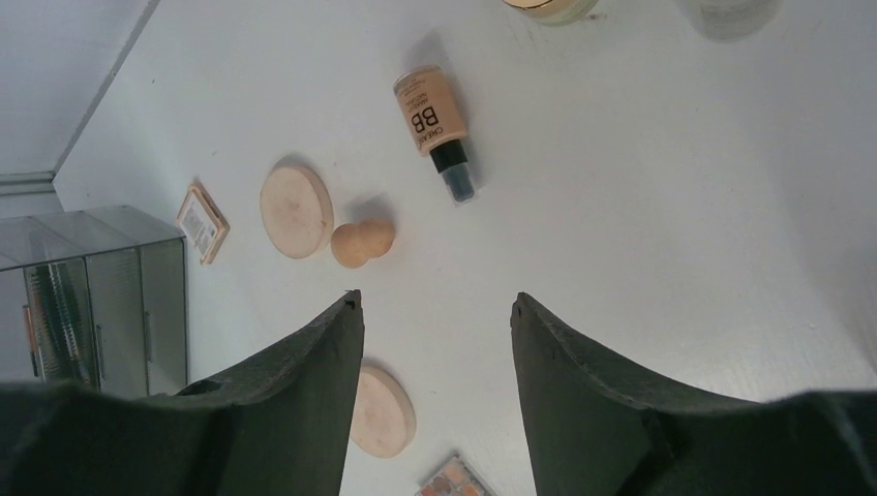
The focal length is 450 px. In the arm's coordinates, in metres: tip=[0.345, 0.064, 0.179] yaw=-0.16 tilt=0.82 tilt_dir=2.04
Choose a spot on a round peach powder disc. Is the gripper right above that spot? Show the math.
Round peach powder disc: pixel (385, 424)
Going straight down, the gripper lands at: (579, 217)
Error right in the picture ≈ -0.159 m
Error up in the picture ≈ -0.210 m
Picture right, in the arm's axes = (cos(yaw), sin(yaw)) = (cos(-0.16), sin(-0.16)) = (0.987, -0.159)
Picture up, in the arm's axes = (-sin(yaw), cos(yaw)) = (0.159, 0.987)
Move = error right × picture right + error up × picture up = -0.159 × (0.987, -0.159) + (-0.210) × (0.159, 0.987) = (-0.190, -0.182) m
Goal = tip + move = (0.345, 0.064) + (-0.190, -0.182) = (0.155, -0.118) m
Length of the move = √((-0.190)² + (-0.182)²) = 0.263 m
Lined up (within 0.02 m)? 0.263 ≥ 0.02, so no
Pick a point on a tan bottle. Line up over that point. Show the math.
Tan bottle: pixel (436, 126)
Going straight down, the gripper lands at: (579, 217)
Error right in the picture ≈ -0.091 m
Error up in the picture ≈ 0.056 m
Picture right, in the arm's axes = (cos(yaw), sin(yaw)) = (cos(-0.16), sin(-0.16)) = (0.987, -0.159)
Picture up, in the arm's axes = (-sin(yaw), cos(yaw)) = (0.159, 0.987)
Move = error right × picture right + error up × picture up = -0.091 × (0.987, -0.159) + 0.056 × (0.159, 0.987) = (-0.081, 0.070) m
Goal = tip + move = (0.345, 0.064) + (-0.081, 0.070) = (0.264, 0.134) m
Length of the move = √((-0.081)² + 0.070²) = 0.107 m
Lined up to begin with (within 0.02 m)? 0.107 ≥ 0.02, so no
